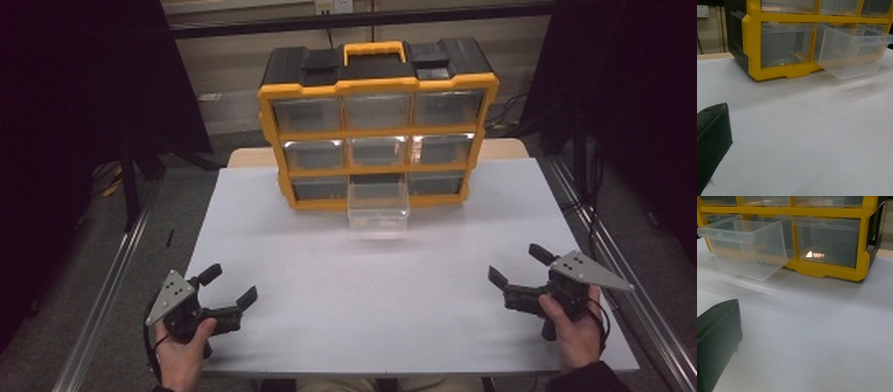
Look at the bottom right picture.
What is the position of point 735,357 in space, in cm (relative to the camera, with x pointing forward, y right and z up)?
(20.3, -6.6, -7.1)

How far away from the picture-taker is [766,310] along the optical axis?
26.7 cm

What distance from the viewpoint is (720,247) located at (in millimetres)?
306

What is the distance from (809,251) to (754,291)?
124mm

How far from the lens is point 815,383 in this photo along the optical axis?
16.7 centimetres

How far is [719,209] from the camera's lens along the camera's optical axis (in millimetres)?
383

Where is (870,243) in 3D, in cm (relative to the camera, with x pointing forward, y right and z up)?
(30.1, 13.2, 8.8)

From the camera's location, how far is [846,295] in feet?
0.913

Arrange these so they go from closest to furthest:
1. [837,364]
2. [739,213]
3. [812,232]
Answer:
1. [837,364]
2. [812,232]
3. [739,213]

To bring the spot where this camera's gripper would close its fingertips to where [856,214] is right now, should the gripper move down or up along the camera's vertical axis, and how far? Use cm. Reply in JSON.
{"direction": "up", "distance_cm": 12.0}

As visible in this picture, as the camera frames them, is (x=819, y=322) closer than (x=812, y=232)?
Yes

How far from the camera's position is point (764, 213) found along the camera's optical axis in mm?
330

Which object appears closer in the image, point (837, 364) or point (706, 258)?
point (837, 364)

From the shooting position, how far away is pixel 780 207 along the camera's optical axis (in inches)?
12.12

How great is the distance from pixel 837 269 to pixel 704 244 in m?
0.466

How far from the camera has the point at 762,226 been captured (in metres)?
0.340

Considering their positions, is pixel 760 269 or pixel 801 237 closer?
pixel 760 269

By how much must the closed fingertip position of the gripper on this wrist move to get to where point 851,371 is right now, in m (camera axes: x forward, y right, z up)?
(0.060, 0.039, -0.071)

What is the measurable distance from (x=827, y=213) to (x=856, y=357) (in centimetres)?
21.0

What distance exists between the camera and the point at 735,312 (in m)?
0.087

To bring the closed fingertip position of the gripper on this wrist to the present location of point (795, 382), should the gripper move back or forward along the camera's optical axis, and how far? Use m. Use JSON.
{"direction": "forward", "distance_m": 0.059}

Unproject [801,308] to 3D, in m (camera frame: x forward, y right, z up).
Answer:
(0.264, 0.011, -0.021)

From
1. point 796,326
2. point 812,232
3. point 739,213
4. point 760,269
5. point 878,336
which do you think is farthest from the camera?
point 739,213

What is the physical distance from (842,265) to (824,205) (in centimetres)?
10.1

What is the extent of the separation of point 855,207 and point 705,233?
0.236m

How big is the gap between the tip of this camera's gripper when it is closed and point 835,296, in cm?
17.4

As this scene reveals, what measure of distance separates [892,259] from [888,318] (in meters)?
0.200
